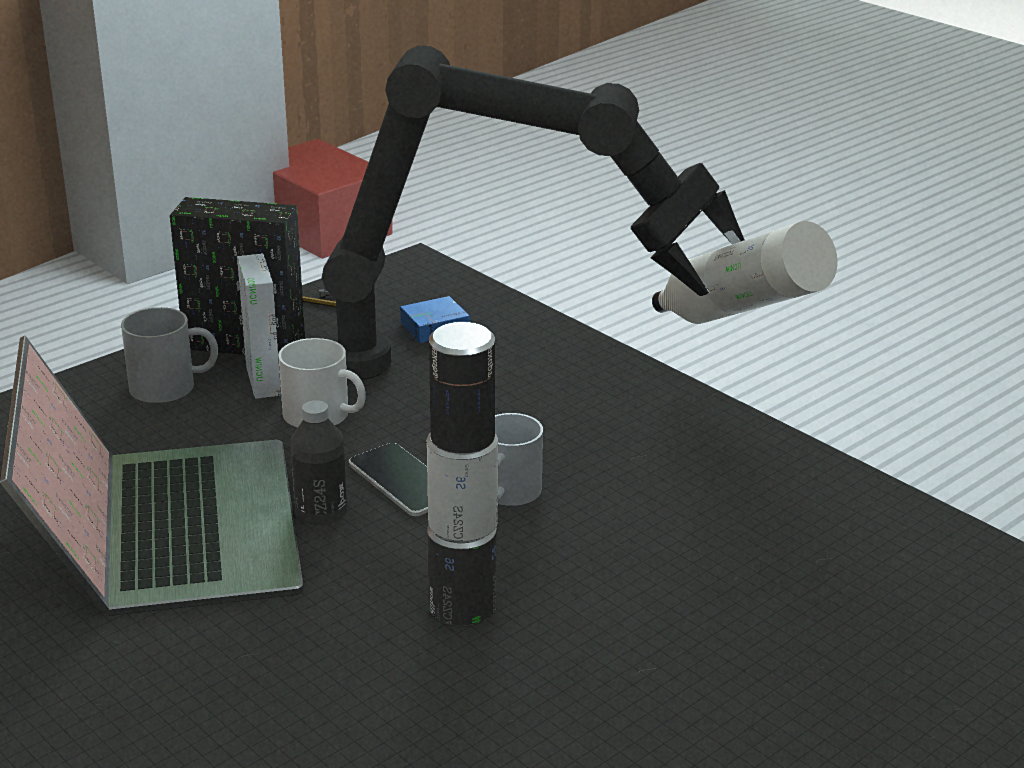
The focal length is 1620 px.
The range from the camera to the can at column 461, row 579 is 5.7 feet.
The laptop at column 148, row 507 is at a depth of 6.3 feet.
The distance from the mug at column 519, row 458 to the laptop at column 148, row 507 is 1.5 feet.
